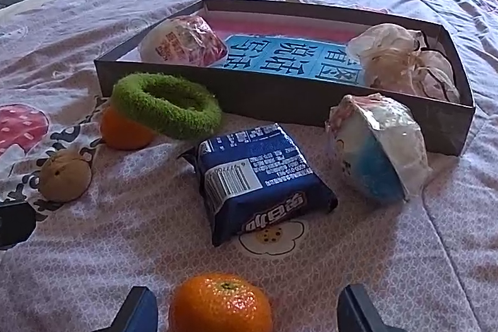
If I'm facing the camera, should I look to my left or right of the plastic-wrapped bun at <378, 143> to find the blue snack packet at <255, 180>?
right

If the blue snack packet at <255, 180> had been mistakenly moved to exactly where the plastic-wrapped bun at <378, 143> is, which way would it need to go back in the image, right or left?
left

